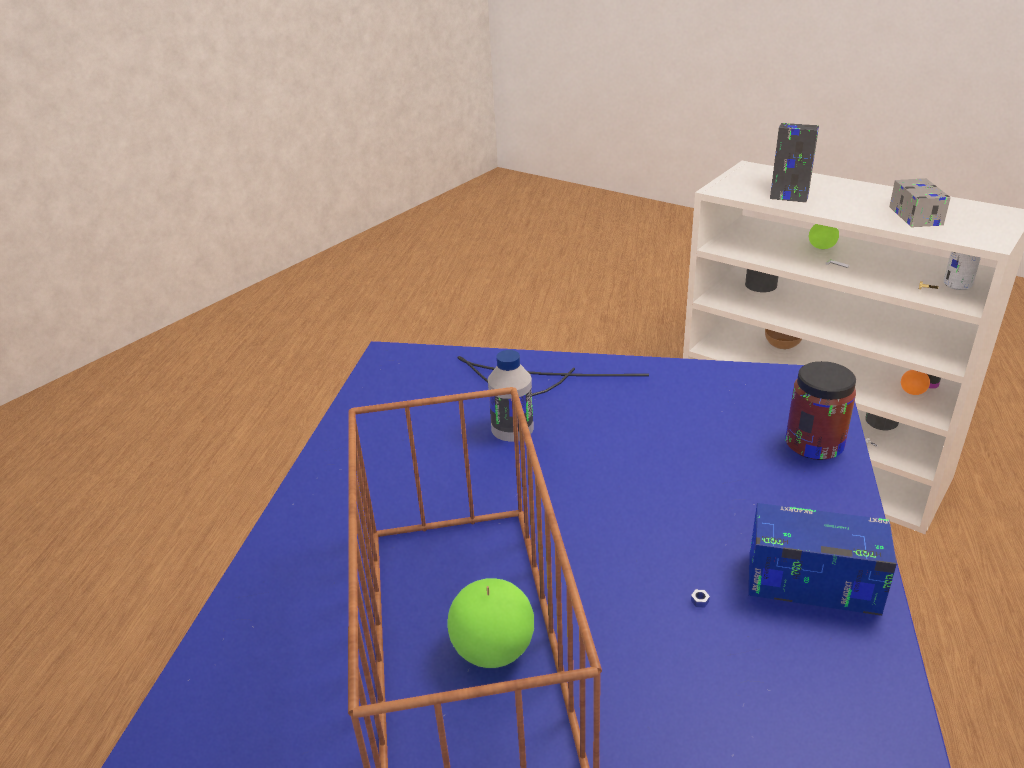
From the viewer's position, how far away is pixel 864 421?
237.4 cm

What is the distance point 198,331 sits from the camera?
3.37 m

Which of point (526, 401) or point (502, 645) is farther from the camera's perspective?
point (526, 401)

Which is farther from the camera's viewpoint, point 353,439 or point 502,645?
point 353,439

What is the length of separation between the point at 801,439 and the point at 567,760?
1.675 ft

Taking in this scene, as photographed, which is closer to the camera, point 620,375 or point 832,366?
point 832,366

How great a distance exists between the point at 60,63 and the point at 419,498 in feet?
8.57

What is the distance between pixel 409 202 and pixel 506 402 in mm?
3444

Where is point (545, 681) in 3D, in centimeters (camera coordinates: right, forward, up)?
(2.3, 58.6, -20.7)

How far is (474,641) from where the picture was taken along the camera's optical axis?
775 millimetres

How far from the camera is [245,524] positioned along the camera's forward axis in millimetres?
2403

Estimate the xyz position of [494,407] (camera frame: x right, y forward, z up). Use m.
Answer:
(-0.023, 1.097, -0.031)

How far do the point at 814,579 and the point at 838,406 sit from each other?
249 mm

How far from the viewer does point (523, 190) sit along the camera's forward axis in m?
4.51

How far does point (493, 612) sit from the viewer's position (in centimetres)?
77.8

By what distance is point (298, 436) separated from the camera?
274.5 centimetres

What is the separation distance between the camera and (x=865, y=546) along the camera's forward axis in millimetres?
825

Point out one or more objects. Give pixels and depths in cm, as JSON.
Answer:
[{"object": "nut", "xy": [701, 595], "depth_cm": 87.5}, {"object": "box", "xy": [821, 558], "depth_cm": 82.4}]
